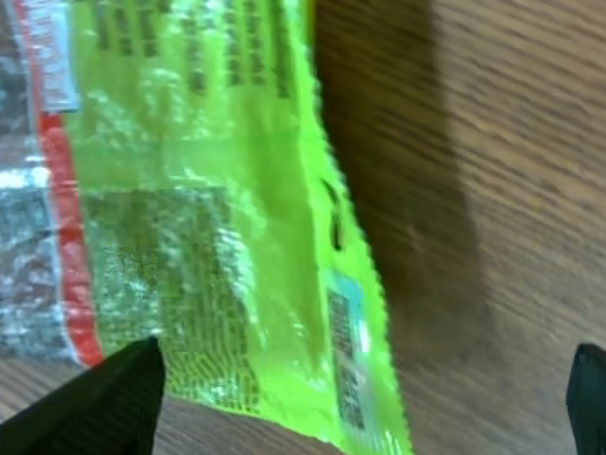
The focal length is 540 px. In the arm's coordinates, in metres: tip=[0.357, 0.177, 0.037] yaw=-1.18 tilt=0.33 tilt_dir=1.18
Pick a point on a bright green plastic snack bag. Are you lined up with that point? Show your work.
Bright green plastic snack bag: at (110, 195)
Spot straight below the gripper: (410, 270)
Gap right in the picture ≈ -0.068 m
Gap up in the picture ≈ 0.022 m
Picture right, in the arm's axes = (cos(yaw), sin(yaw)) = (cos(-1.18), sin(-1.18)) = (0.381, -0.925)
Picture up, in the arm's axes = (-sin(yaw), cos(yaw)) = (0.925, 0.381)
Move = gap right * picture right + gap up * picture up = -0.068 * (0.381, -0.925) + 0.022 * (0.925, 0.381) = (-0.006, 0.071) m
Goal = tip + move = (0.357, 0.177) + (-0.006, 0.071) = (0.351, 0.248) m
Length of the move = sqrt((-0.006)^2 + 0.071^2) = 0.071 m
Lined up (within 0.02 m)? 0.071 >= 0.02, so no
